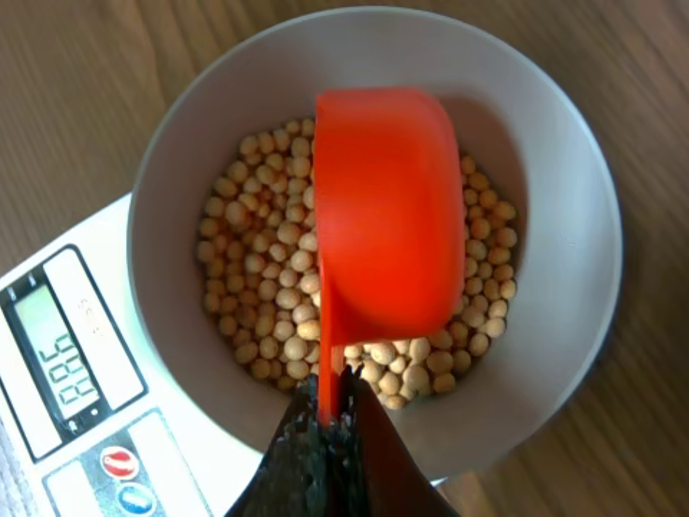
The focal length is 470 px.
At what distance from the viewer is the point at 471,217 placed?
0.492ft

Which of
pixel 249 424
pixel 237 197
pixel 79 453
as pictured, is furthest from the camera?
pixel 79 453

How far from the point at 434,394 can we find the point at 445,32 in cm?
10.1

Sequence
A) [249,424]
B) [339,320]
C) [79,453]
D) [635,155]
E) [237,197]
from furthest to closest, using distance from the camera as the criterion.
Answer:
[635,155] → [79,453] → [237,197] → [249,424] → [339,320]

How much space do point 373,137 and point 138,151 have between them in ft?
0.50

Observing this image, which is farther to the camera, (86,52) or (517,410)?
(86,52)

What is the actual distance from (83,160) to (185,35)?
7.6 centimetres

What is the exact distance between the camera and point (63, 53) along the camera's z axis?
218mm

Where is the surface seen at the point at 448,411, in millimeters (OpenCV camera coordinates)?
(29, 43, 132)

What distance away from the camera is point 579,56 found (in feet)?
0.69

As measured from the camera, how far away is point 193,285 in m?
0.14

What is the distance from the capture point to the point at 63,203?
20.5cm

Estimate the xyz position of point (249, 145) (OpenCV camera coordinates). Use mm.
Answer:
(-30, -35, 144)

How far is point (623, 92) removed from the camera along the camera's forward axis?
0.21 m

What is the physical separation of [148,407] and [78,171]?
11.4 cm

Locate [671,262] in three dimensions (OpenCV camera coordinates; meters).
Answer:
(0.132, 0.001, 0.194)

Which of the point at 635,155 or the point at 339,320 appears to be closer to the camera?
the point at 339,320

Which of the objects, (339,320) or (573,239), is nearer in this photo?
(339,320)

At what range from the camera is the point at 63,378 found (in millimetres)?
173

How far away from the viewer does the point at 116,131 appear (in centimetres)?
21.0

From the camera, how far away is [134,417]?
0.551ft

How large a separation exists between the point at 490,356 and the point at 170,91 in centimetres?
18.0

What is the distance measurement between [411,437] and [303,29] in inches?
4.43
